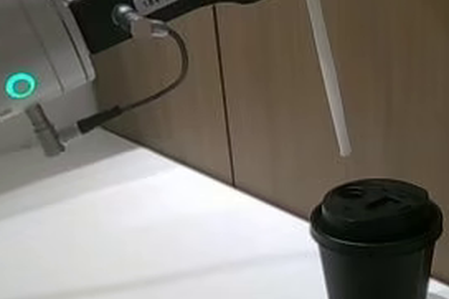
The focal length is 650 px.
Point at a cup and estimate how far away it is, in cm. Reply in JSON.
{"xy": [375, 227], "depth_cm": 41.6}
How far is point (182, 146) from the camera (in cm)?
82.7
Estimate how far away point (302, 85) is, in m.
0.597
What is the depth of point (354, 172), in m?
0.582
